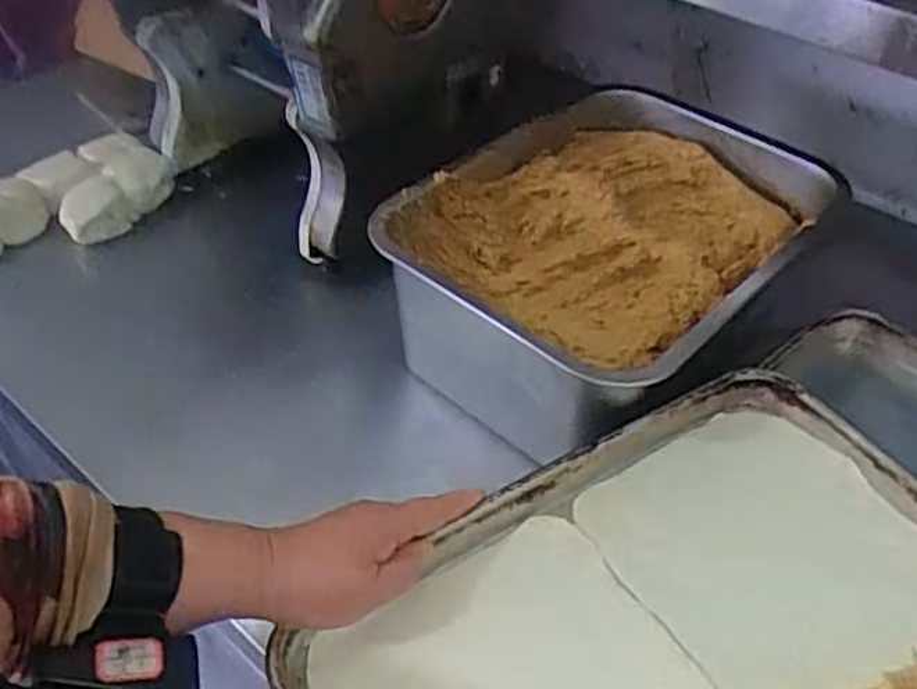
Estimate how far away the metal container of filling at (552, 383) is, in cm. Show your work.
Opposite edges: (408, 370), (802, 157)
Physical size ≈ 37.5 cm
Apparent size = √((802 − 408)² + (370 − 157)²) = 448 px
Focal length ≈ 840 px
Distance from the camera = focal length × physical size ÷ apparent size = 840 × 37.5 ÷ 448 = 70.3 cm
